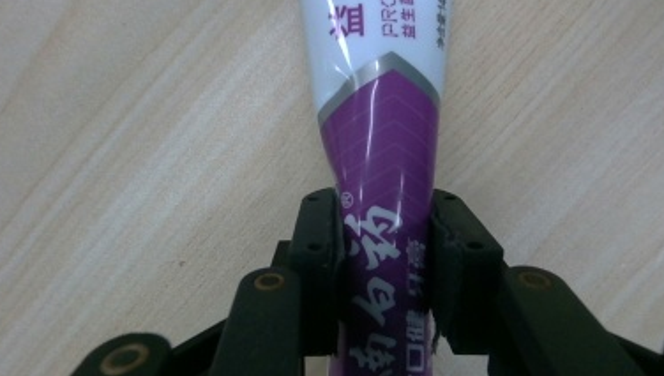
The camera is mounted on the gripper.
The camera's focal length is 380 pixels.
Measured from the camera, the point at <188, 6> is 110mm away.
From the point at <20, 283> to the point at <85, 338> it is 25mm.
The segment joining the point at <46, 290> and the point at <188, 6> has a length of 95mm.
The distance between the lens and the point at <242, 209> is 115mm.
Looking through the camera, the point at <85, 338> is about 120mm away.
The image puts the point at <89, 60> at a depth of 113mm.
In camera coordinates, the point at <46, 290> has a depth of 119mm.
